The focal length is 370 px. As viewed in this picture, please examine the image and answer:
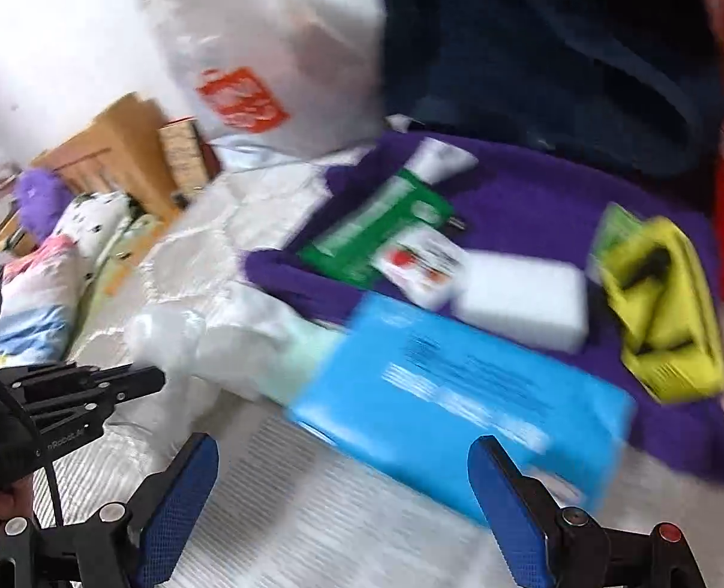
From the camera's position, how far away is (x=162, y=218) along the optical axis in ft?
3.092

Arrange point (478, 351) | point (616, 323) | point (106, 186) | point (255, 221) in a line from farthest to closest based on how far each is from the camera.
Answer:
1. point (106, 186)
2. point (255, 221)
3. point (616, 323)
4. point (478, 351)

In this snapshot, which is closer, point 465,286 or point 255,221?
point 465,286

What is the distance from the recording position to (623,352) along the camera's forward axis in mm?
198

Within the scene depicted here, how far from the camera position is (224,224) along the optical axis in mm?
410

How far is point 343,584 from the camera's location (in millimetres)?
158

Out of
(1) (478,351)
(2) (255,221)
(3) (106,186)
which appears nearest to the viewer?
(1) (478,351)

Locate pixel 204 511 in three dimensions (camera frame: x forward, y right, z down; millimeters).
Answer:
(199, -105, 143)

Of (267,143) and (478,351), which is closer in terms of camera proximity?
(478,351)

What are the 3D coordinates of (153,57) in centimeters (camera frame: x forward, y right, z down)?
(61.7, -45.6, -56.0)

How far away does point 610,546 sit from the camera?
0.179 ft

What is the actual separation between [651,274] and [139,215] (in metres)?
1.255

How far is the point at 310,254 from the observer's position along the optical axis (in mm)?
287

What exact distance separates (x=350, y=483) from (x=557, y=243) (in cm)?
23.9

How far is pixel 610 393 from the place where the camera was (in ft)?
0.464

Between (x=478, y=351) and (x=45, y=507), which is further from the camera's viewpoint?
(x=45, y=507)

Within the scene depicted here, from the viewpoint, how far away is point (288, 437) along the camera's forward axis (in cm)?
22.6

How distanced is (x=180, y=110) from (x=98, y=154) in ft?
1.364

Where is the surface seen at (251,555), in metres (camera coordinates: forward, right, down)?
(0.176, -0.067, 0.158)

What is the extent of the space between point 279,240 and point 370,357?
0.705ft

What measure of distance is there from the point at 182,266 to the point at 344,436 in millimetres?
312

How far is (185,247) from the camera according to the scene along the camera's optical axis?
40.5 centimetres
